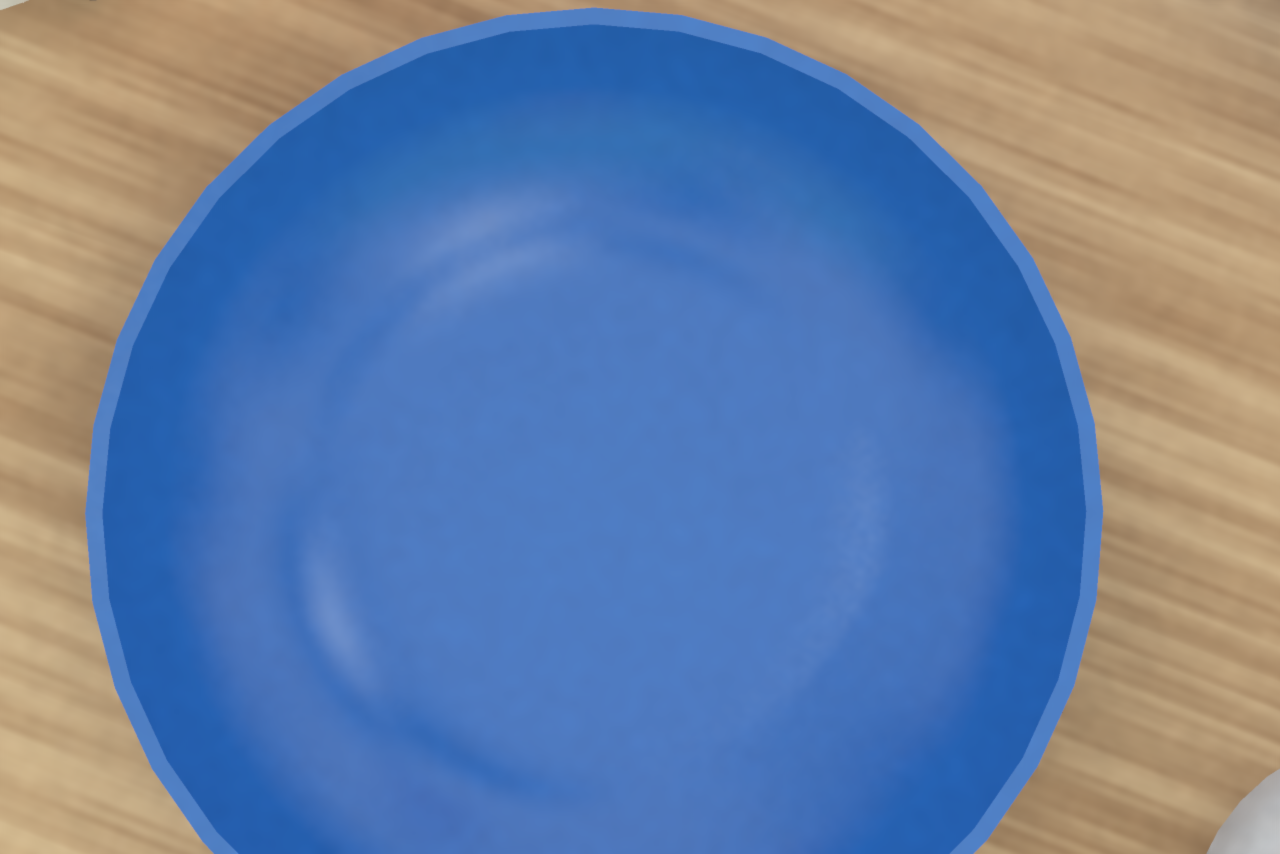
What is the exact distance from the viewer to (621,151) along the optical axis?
59.6 cm

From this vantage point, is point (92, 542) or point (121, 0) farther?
point (121, 0)

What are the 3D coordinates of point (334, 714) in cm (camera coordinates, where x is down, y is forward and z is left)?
(5.3, 59.4, 5.6)

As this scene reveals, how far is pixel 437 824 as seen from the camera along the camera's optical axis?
1.940 ft

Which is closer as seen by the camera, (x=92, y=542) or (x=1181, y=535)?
(x=92, y=542)

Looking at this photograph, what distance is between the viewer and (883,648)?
0.597 m

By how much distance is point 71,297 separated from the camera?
0.609 m

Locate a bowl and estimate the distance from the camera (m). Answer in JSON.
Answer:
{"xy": [594, 466], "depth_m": 0.604}

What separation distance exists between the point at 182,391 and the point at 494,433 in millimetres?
60

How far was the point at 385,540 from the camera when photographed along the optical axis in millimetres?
603

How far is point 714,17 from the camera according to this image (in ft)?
2.010

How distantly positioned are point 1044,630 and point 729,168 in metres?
0.103

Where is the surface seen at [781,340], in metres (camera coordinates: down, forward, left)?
(-0.016, 0.605, -0.027)

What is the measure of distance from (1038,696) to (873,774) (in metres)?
0.037

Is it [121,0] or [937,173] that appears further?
[121,0]

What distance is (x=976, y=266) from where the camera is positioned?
1.902 feet

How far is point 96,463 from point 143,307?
0.029 m

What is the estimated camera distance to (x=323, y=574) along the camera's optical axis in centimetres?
60.0
